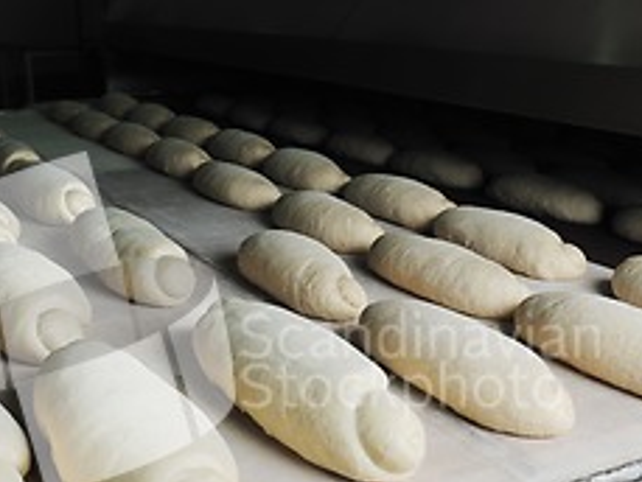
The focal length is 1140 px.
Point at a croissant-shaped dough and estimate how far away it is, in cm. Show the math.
Position in the image: (309, 390)
Opposite edges: (203, 315), (419, 466)
Apparent span = sqrt((419 - 203)^2 + (466 - 315)^2) = 264 px
True span ≈ 21.5 cm
Distance = focal length * true span / apparent span = 1140 * 21.5 / 264 = 92.8 cm
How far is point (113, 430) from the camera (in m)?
0.852
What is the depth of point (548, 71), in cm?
132.6
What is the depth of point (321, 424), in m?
0.889
